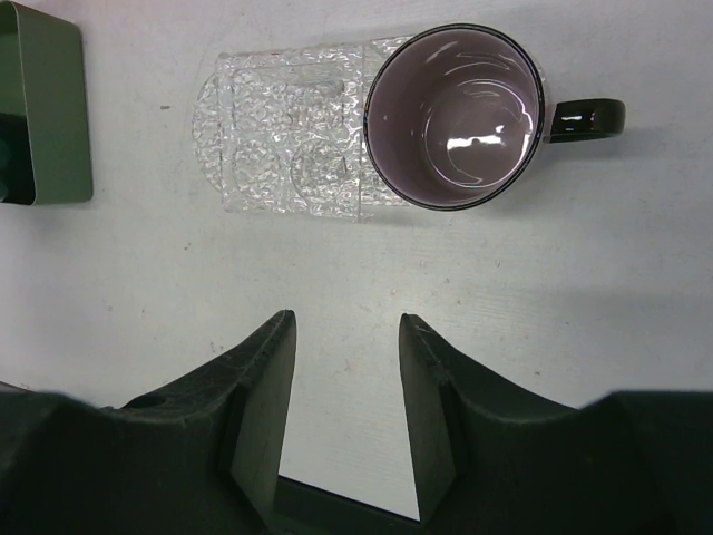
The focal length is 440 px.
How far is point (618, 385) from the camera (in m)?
0.28
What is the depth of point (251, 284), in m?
0.40
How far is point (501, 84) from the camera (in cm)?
26.6
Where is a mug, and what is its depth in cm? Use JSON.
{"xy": [457, 123], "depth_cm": 28.7}
